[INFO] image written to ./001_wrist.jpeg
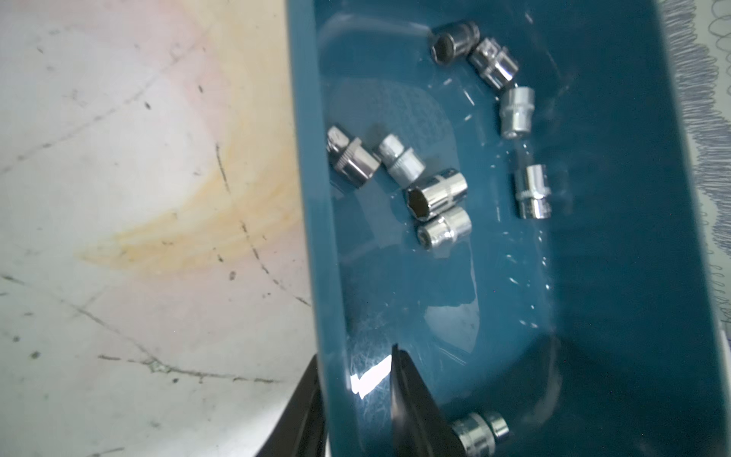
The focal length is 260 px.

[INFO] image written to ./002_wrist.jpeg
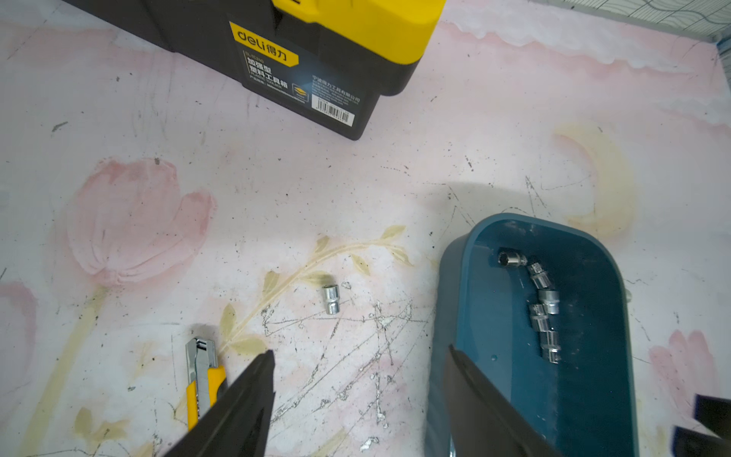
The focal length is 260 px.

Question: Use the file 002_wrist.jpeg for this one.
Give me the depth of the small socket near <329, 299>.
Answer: ~231 mm

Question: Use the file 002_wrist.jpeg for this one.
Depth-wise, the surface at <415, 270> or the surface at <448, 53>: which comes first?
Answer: the surface at <415, 270>

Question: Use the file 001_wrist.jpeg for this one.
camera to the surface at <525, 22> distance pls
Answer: ~134 mm

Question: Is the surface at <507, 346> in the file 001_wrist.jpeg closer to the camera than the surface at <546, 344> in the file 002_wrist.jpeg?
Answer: yep

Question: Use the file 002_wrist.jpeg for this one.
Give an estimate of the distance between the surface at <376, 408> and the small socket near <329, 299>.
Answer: ~103 mm

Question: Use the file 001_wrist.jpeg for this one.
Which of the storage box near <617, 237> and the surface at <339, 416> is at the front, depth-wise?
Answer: the surface at <339, 416>

